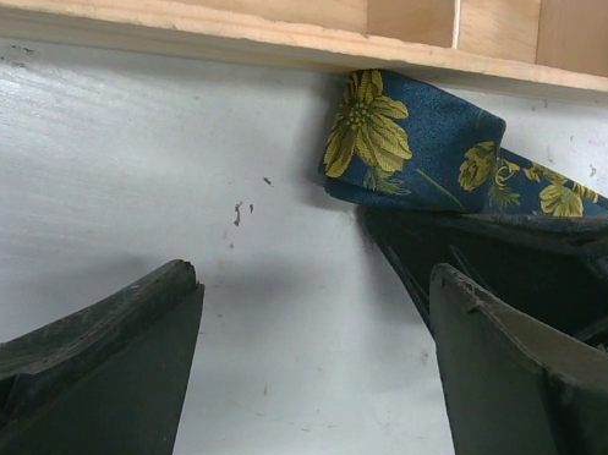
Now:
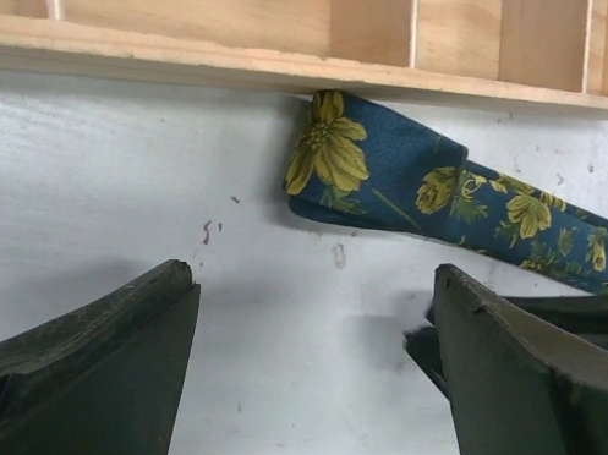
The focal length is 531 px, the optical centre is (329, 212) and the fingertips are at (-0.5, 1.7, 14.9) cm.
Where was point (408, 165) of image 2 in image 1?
[450, 142]
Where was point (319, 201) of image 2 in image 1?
[362, 183]
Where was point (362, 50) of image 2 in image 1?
[403, 30]
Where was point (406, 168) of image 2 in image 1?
[449, 145]
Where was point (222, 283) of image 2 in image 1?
[251, 266]
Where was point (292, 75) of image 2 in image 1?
[334, 52]
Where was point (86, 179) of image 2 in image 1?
[119, 155]
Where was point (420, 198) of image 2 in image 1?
[462, 175]
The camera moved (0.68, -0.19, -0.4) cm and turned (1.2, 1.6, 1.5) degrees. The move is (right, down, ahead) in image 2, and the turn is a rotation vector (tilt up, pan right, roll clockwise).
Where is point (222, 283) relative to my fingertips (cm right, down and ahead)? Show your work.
In image 1: (251, 266)
Lens distortion: small, but the shift is too small to rely on once the turn is undone
Depth by eye ~ 20.0 cm
Right of the camera = (x - centre x) * depth / focal length = (222 - 329) * 20.0 / 531 = -4.0 cm
Down from the camera = (y - centre y) * depth / focal length = (283 - 212) * 20.0 / 531 = 2.7 cm
Offset = (right, down, depth) - fingertips = (-4.0, 2.7, 20.0) - (-0.5, 1.7, 14.9) = (-3.5, 1.0, 5.1) cm
Would the fingertips close on that exact spot? no
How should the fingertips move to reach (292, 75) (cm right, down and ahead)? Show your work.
In image 1: (334, 52)
Lens distortion: small
With the camera's turn undone = (334, 52) rotated by (-1.2, -1.6, -1.5) degrees = (315, 64)
Parallax in x = 315 - 292 = 23 px
Pixels from centre = 315 - 329 = -14 px
Depth = (focal length * move right - pixels from centre * move ahead) / parallax = (531 * 0.68 - (-14) * (-0.4)) / 23 = (361.08 - 5.6) / 23 = 355.48 / 23 = 15.5 cm
Right of the camera = (x - centre x) * depth / focal length = (292 - 329) * 15.5 / 531 = -1.1 cm
Down from the camera = (y - centre y) * depth / focal length = (75 - 212) * 15.5 / 531 = -4.0 cm
Offset = (right, down, depth) - fingertips = (-1.1, -4.0, 15.5) - (-0.5, 1.7, 14.9) = (-0.6, -5.7, 0.6) cm
Would the fingertips close on that exact spot? no
